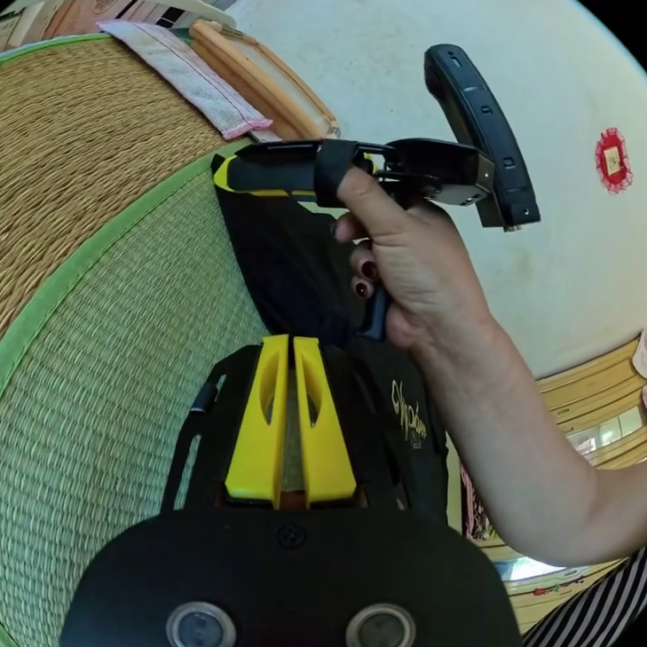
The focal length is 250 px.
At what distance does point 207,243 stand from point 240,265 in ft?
0.118

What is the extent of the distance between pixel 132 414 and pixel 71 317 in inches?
2.40

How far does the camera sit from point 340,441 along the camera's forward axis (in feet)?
0.235

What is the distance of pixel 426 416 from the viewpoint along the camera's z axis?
567mm

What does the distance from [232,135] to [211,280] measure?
23.8 centimetres

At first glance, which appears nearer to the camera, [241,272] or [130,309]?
[130,309]

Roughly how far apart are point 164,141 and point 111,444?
266mm

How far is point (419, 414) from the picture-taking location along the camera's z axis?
20.41 inches

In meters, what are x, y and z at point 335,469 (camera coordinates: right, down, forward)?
(0.004, 0.041, 0.063)

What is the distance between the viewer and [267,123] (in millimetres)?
343

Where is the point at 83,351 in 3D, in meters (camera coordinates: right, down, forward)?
(-0.117, 0.011, 0.086)

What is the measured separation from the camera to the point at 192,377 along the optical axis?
0.444 ft

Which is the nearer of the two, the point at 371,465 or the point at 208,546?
the point at 208,546

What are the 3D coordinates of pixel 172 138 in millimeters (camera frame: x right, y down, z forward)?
(-148, -200, 190)

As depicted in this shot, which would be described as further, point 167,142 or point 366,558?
point 167,142

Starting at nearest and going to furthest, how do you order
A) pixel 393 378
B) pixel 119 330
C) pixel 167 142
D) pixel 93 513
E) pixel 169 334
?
pixel 93 513
pixel 119 330
pixel 169 334
pixel 167 142
pixel 393 378

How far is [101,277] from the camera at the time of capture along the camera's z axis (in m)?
0.105

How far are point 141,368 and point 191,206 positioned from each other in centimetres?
14.6

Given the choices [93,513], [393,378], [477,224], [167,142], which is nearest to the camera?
[93,513]

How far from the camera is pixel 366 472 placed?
63 millimetres

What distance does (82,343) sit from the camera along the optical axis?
0.283 feet

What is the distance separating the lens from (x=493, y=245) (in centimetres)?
91.9
